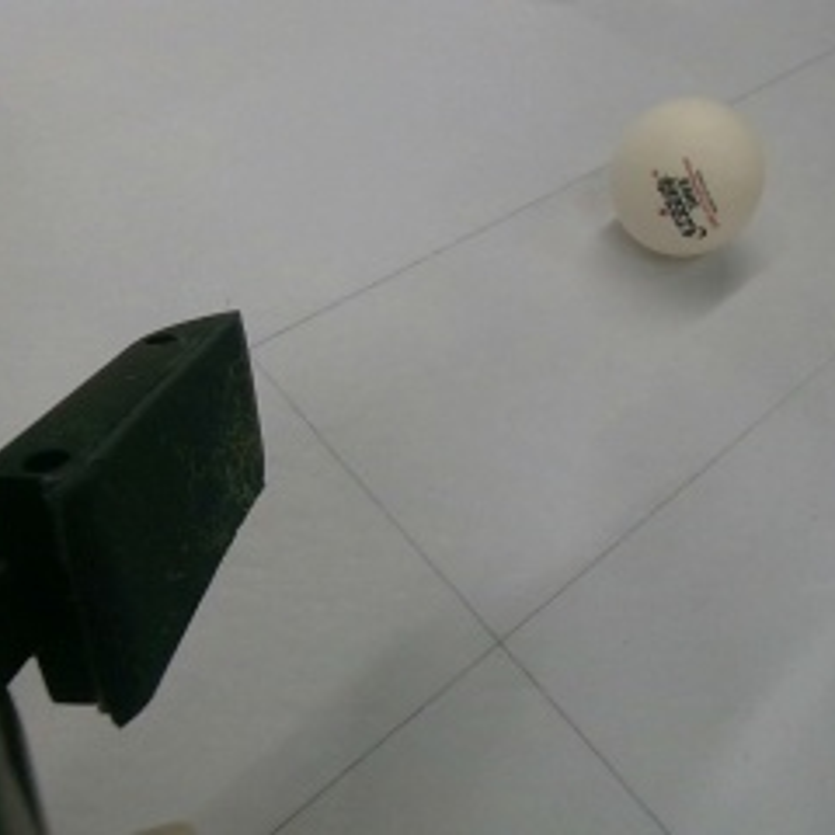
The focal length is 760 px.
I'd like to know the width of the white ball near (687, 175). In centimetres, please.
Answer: 3.7
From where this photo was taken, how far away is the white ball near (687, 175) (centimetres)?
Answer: 18.1
